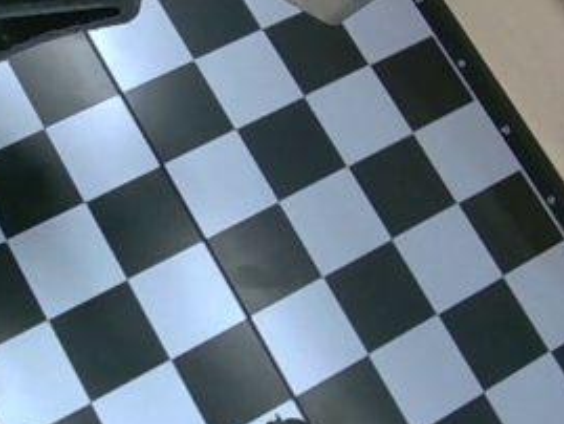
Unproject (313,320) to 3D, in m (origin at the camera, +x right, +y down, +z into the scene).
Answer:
(0.010, 0.039, 0.339)

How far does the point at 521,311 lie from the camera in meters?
0.37

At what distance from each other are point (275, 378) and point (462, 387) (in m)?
0.07

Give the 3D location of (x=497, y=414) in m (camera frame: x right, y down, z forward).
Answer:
(0.075, 0.073, 0.352)

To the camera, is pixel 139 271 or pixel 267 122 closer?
pixel 139 271

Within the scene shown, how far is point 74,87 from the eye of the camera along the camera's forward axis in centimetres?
33.4

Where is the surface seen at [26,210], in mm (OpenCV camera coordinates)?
(-91, 0, 315)

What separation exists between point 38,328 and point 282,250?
94 mm

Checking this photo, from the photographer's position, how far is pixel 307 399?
0.33 metres

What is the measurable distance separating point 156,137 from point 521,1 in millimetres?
184

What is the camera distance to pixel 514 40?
421mm

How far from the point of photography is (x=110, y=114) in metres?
0.34

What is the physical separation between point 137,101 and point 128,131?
12 mm

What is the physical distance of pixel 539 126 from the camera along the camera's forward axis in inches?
16.21

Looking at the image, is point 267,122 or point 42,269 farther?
point 267,122

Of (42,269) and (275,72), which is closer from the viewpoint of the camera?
(42,269)

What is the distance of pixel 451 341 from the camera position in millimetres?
354

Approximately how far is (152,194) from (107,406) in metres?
0.08

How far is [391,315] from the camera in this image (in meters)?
0.35

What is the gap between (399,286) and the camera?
0.35 metres

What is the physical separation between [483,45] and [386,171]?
3.42 inches
